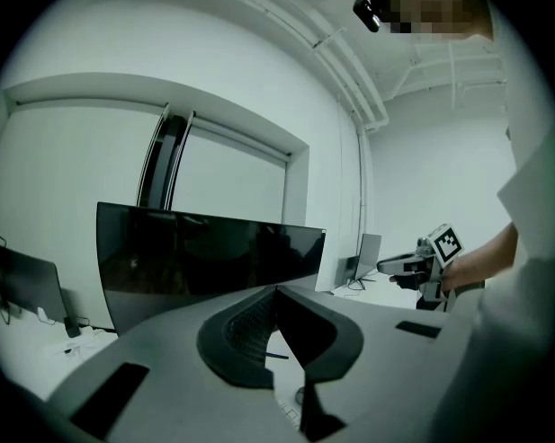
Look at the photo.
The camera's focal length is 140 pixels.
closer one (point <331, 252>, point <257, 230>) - Point <257, 230>.
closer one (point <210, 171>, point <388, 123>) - Point <210, 171>.
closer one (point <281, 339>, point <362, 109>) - Point <281, 339>.
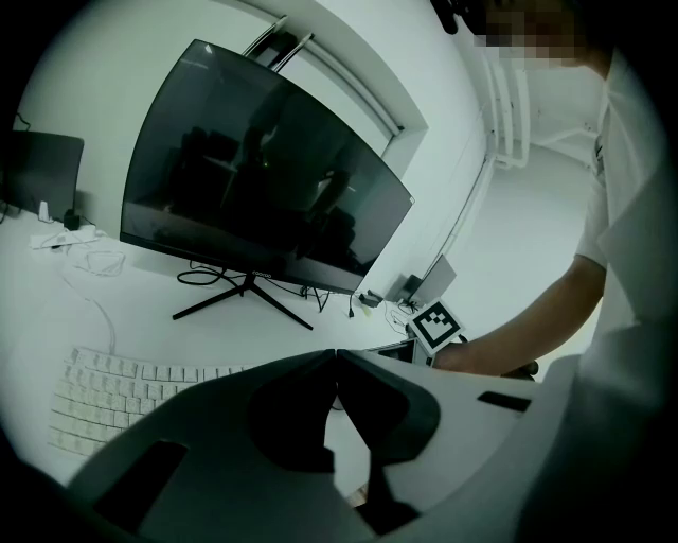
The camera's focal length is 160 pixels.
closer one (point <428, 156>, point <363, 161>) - Point <363, 161>.
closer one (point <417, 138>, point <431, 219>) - Point <417, 138>.
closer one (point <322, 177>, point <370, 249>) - Point <322, 177>.
